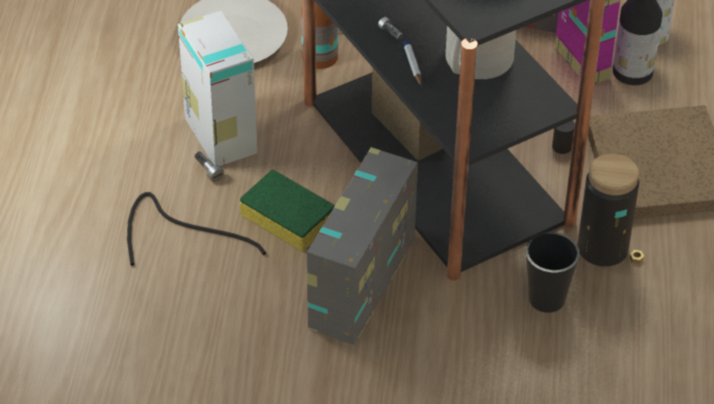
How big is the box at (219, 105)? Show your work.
Physical span ≈ 21.0 cm
Edge pixels: (213, 12), (224, 163)
Apparent span = √((224 - 213)² + (163 - 12)²) = 151 px
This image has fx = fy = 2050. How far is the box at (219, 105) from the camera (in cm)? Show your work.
Distance from the camera = focal length × physical span / apparent span = 2050 × 21.0 / 151 = 285.1 cm
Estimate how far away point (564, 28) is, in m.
2.943
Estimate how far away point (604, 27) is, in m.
2.864
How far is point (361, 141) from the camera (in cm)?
284.7
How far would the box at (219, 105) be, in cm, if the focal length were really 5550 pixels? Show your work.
Distance from the camera = focal length × physical span / apparent span = 5550 × 21.0 / 151 = 771.9 cm
